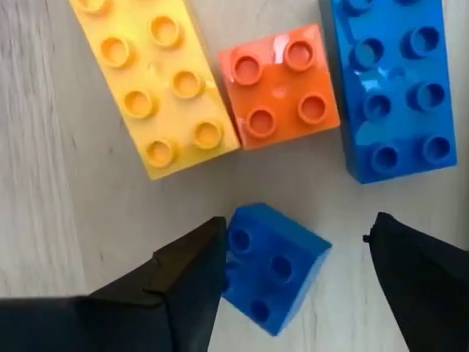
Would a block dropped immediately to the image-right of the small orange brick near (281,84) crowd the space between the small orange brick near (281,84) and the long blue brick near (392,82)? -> yes
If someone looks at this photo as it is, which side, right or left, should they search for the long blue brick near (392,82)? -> right
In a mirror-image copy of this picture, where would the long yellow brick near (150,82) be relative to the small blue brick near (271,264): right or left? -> right
